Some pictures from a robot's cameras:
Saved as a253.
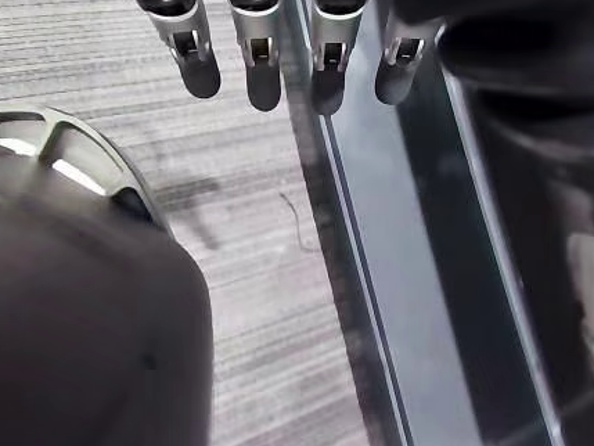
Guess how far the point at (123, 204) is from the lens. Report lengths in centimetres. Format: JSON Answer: {"result_cm": 21.7}
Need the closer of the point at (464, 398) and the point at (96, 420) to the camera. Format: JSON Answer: {"result": "point at (96, 420)"}
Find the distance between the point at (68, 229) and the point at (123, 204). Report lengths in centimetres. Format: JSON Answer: {"result_cm": 8.2}
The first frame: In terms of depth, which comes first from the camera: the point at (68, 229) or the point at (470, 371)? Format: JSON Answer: {"result": "point at (68, 229)"}
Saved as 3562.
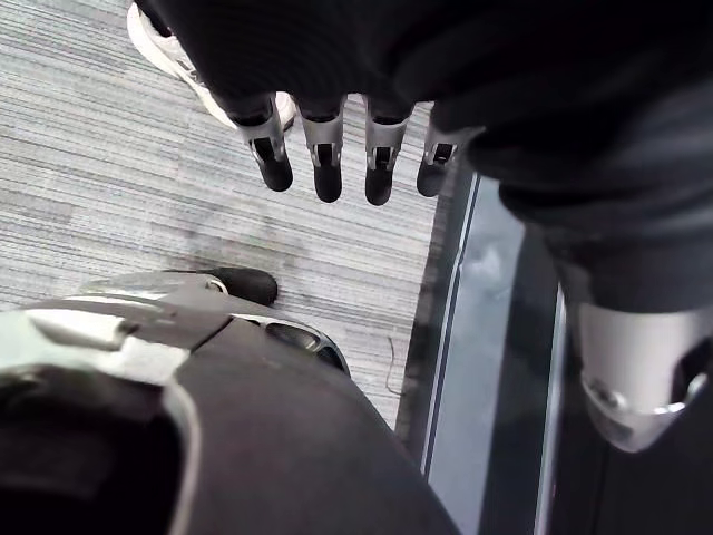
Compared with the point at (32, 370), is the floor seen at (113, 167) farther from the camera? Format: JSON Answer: {"result": true}
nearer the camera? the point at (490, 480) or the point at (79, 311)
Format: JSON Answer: {"result": "point at (79, 311)"}
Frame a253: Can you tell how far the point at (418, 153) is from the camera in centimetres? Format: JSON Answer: {"result_cm": 52.1}
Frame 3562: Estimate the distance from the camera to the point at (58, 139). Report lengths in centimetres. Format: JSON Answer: {"result_cm": 49.6}
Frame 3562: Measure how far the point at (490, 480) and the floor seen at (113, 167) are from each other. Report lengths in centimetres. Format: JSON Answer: {"result_cm": 72.6}
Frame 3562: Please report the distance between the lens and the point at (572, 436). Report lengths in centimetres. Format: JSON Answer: {"result_cm": 52.6}
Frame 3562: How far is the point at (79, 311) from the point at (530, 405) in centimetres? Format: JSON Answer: {"result_cm": 57.1}
